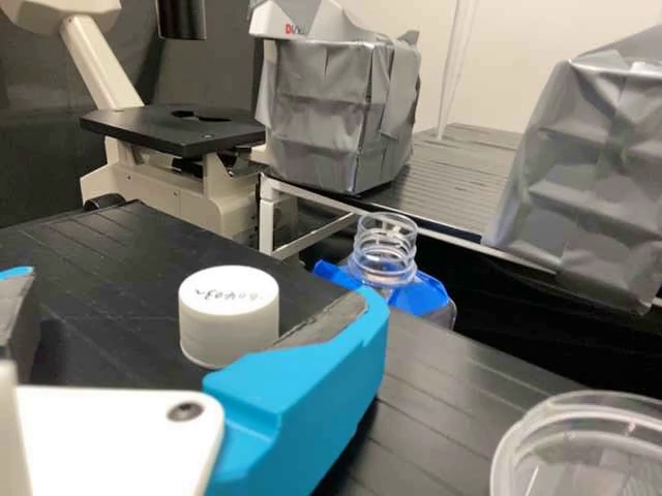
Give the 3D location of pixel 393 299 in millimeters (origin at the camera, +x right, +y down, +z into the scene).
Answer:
(35, 28, 248)

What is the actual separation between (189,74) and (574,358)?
2.677 ft

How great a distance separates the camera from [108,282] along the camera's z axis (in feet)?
0.729

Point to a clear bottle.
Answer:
[385,253]

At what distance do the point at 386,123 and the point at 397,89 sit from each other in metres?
0.030

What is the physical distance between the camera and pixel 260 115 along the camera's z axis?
388 millimetres

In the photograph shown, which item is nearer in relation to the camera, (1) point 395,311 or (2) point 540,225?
(1) point 395,311

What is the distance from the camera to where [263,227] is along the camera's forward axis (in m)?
0.431

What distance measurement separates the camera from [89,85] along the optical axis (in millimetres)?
563

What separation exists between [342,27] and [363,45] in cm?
7.7

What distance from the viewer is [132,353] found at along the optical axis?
0.573 ft

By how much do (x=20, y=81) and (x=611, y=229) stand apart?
0.753m

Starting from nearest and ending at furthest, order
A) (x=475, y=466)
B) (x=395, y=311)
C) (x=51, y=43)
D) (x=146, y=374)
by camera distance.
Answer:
1. (x=475, y=466)
2. (x=146, y=374)
3. (x=395, y=311)
4. (x=51, y=43)

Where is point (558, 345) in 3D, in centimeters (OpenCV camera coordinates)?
(23.1, 9.9, 46.4)

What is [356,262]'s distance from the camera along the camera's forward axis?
0.831 feet

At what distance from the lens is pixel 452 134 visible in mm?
701

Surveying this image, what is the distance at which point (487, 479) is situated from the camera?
137 millimetres
